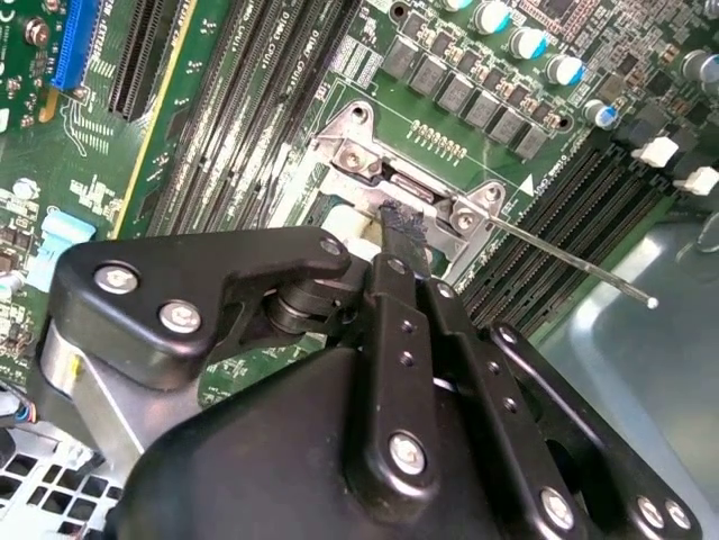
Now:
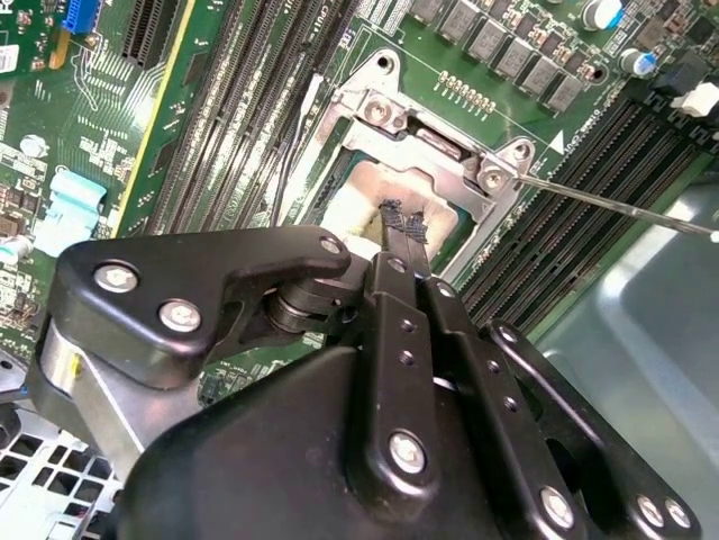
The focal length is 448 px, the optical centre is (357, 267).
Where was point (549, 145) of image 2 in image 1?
[519, 188]
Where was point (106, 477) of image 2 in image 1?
[99, 495]
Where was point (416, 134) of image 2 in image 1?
[389, 179]
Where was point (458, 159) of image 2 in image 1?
[431, 202]
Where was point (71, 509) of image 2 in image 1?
[64, 527]
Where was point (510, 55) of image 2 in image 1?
[477, 108]
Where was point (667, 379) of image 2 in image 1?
[629, 415]
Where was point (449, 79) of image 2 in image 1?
[421, 127]
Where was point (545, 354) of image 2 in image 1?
hidden
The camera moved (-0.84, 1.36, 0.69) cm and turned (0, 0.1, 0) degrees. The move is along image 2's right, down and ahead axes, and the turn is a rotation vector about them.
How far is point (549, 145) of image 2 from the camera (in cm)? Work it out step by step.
Match in image 1: (519, 188)
Lens distortion: small
Without the rotation = (519, 188) rotated by (0, -0.1, 0) degrees = (518, 188)
Disparity in y = 188 - 145 = 43 px
Pixels from centre = 188 - 267 = -79 px
Depth = (focal length * move down - pixels from centre * move ahead) / disparity = (448 * 1.36 - (-79) * 0.69) / 43 = (609.28 - (-54.51)) / 43 = 663.79 / 43 = 15.4 cm
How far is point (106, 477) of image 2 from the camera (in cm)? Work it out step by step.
Match in image 1: (99, 495)
Lens distortion: small
Without the rotation = (99, 495) rotated by (0, -0.1, 0) degrees = (98, 495)
Disparity in y = 495 - 477 = 18 px
Pixels from centre = 495 - 267 = 228 px
Depth = (focal length * move down - pixels from centre * move ahead) / disparity = (448 * 1.36 - 228 * 0.69) / 18 = (609.28 - 157.32) / 18 = 451.96 / 18 = 25.1 cm
